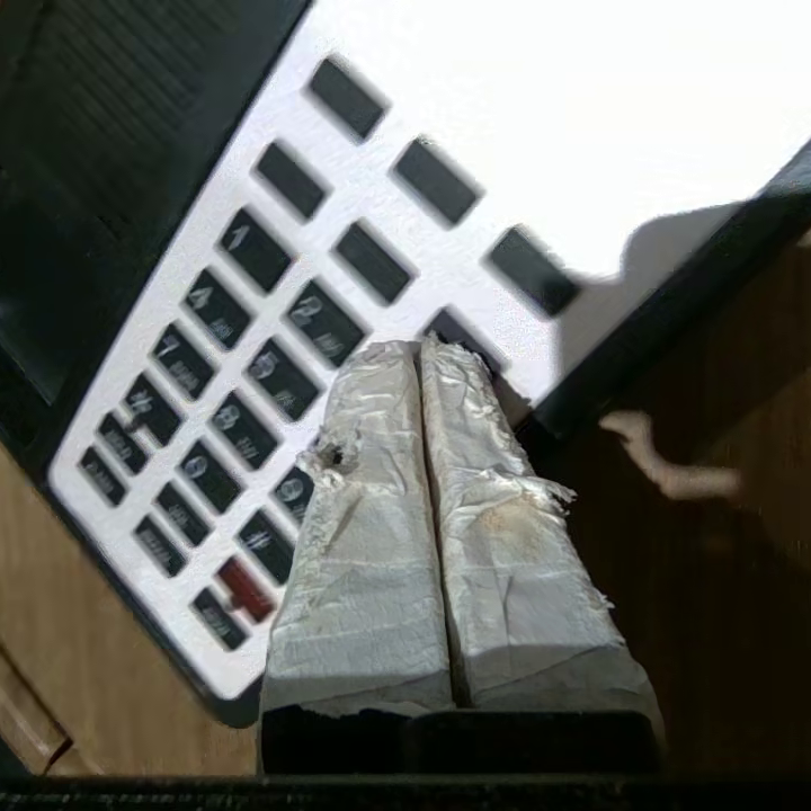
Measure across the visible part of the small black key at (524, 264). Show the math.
Real size ≈ 1.6 cm
Edge pixels: (500, 240), (566, 306)
Size in pixels = √((566 − 500)² + (306 − 240)²) = 93 px
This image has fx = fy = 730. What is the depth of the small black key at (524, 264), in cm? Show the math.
Distance = focal length × real size ÷ size in pixels = 730 × 1.6 ÷ 93 = 12.6 cm
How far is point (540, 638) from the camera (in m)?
0.072
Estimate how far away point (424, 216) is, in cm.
13.3
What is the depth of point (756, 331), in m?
0.144
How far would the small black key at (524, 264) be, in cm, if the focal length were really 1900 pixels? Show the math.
Distance = focal length × real size ÷ size in pixels = 1900 × 1.6 ÷ 93 = 32.7 cm
